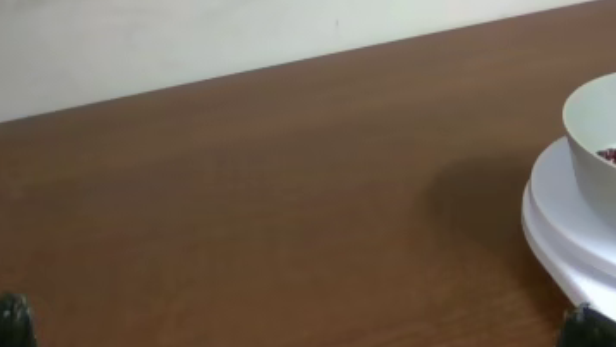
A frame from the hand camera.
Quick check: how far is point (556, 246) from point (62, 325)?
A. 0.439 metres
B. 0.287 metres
B

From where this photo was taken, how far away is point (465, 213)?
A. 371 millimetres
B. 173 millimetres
A

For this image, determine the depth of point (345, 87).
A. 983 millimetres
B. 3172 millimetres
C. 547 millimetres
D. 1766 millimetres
C

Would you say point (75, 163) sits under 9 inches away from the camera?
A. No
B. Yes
A

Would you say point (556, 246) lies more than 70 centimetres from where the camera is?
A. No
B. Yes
A

